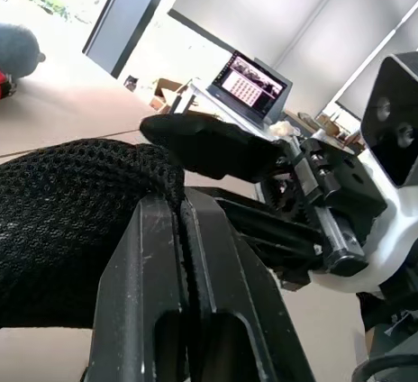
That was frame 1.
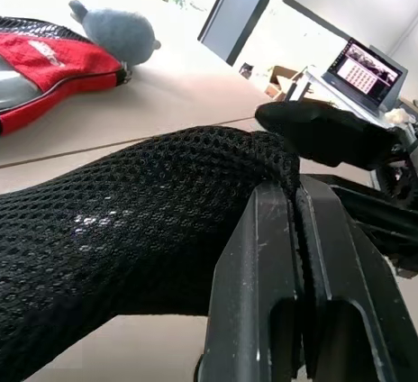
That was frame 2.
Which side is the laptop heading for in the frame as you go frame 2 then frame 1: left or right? left
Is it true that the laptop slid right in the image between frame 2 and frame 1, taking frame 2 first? no
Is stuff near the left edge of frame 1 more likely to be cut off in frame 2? no
